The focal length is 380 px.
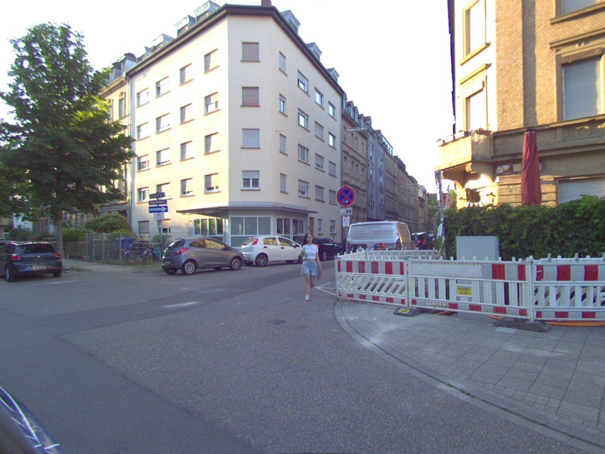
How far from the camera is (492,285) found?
20.4ft

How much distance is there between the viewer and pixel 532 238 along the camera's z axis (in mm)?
6967

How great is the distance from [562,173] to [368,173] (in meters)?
40.5

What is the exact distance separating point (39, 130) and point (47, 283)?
6008mm

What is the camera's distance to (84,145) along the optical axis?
17.2 meters

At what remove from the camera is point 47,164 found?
15.6 m

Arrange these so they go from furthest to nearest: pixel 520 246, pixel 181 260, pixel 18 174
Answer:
pixel 18 174, pixel 181 260, pixel 520 246

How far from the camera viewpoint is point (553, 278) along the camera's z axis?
5.81 metres

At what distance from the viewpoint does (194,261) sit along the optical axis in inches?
606

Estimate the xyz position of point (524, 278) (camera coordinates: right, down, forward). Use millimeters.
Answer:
(3581, 810, 5923)

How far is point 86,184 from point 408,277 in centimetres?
1464

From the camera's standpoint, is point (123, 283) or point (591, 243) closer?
point (591, 243)

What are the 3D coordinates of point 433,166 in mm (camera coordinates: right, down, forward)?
(5614, -2502, 15830)

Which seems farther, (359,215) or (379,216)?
(379,216)

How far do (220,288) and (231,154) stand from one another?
52.3 feet

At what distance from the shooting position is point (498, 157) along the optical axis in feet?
44.4

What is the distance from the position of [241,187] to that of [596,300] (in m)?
22.0

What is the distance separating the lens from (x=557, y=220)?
263 inches

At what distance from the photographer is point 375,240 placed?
1193cm

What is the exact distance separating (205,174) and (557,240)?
78.9 feet

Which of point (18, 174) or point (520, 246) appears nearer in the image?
point (520, 246)

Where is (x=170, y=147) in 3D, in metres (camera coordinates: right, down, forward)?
(-10.56, -6.25, 30.90)

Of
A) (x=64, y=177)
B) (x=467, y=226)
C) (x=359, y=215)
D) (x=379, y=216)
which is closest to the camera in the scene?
(x=467, y=226)
